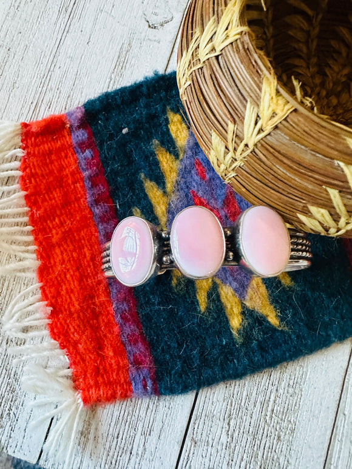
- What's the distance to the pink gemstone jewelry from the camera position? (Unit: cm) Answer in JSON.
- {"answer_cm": 17.1}
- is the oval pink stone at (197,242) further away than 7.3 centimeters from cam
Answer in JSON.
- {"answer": true}
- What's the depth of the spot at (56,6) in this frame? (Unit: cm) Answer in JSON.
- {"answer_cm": 23.0}
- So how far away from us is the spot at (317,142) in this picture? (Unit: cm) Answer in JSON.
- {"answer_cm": 14.6}
